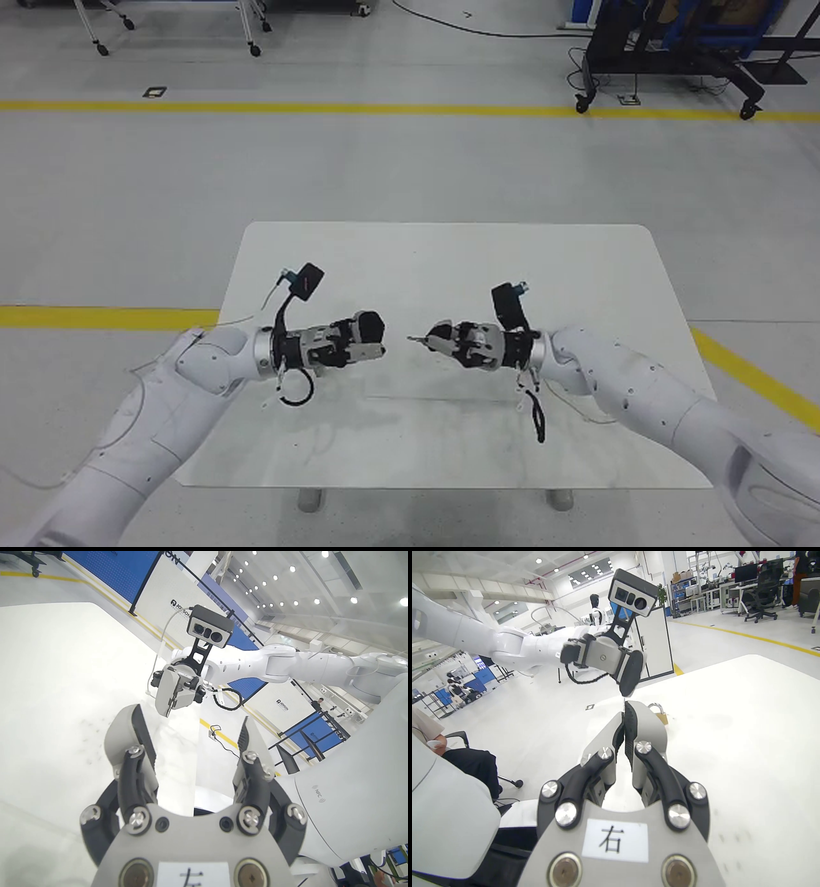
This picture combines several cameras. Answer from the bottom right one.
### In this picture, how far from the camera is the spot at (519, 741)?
2.06 m

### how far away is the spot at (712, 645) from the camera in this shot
2.76 m

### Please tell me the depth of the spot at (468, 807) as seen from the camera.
0.28 m

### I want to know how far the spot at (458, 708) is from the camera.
4.73 m

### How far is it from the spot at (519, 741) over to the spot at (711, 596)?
6.74 m

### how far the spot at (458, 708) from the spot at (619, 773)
7.09 m

